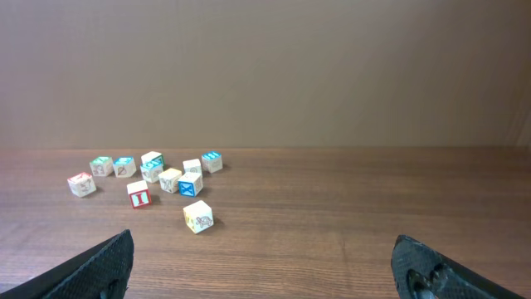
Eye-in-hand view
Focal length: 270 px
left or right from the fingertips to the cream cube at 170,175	left
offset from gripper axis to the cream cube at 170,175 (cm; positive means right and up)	[-16.5, -16.8]
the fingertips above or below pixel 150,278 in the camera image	above
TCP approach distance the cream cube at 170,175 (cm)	33.7
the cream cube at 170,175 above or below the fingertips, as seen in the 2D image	above
